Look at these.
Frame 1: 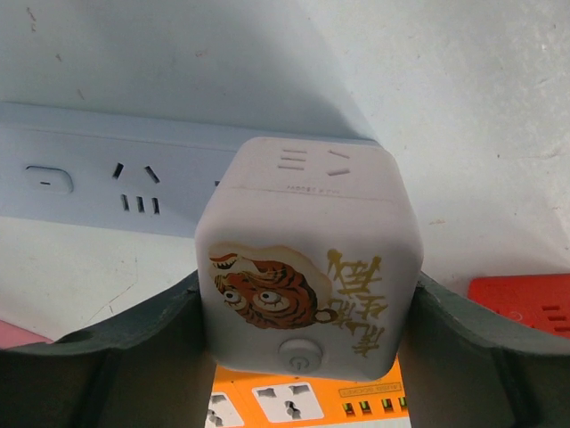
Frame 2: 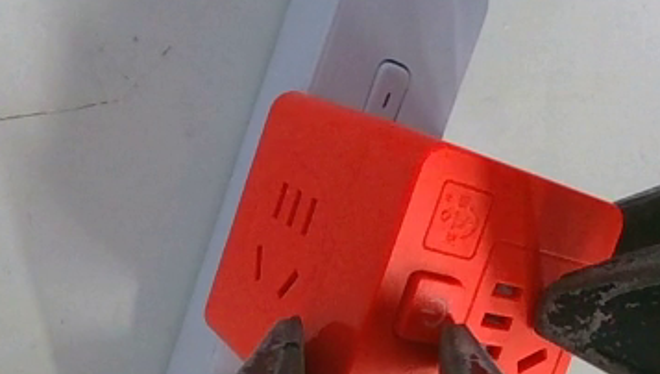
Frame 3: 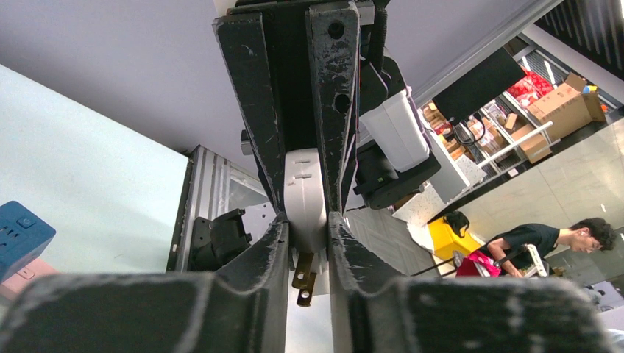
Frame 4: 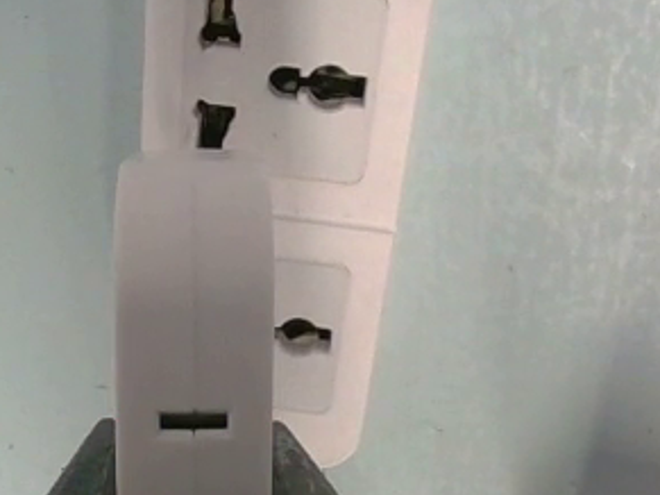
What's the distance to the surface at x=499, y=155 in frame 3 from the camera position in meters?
From where the picture was taken, the surface at x=499, y=155 in frame 3 is about 3.738 m away.
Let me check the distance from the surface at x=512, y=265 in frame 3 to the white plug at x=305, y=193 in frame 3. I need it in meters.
A string stretched from the surface at x=512, y=265 in frame 3 to the white plug at x=305, y=193 in frame 3 would measure 2.572 m.
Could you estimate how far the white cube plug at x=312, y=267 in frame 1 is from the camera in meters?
The distance from the camera to the white cube plug at x=312, y=267 in frame 1 comes out to 0.093 m.
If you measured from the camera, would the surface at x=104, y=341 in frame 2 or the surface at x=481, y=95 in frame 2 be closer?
Between the surface at x=104, y=341 in frame 2 and the surface at x=481, y=95 in frame 2, the lens is nearest to the surface at x=104, y=341 in frame 2.
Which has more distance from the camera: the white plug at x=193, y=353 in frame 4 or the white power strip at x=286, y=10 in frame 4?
In terms of distance to the camera, between the white power strip at x=286, y=10 in frame 4 and the white plug at x=193, y=353 in frame 4 the larger belongs to the white power strip.
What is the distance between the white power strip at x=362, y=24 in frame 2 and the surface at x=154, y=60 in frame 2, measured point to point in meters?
The real-world distance between the white power strip at x=362, y=24 in frame 2 and the surface at x=154, y=60 in frame 2 is approximately 0.051 m.
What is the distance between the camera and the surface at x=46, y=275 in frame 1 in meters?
In camera coordinates, the surface at x=46, y=275 in frame 1 has a depth of 0.229 m.
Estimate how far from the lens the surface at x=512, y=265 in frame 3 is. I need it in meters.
From where the picture was taken, the surface at x=512, y=265 in frame 3 is about 2.203 m away.
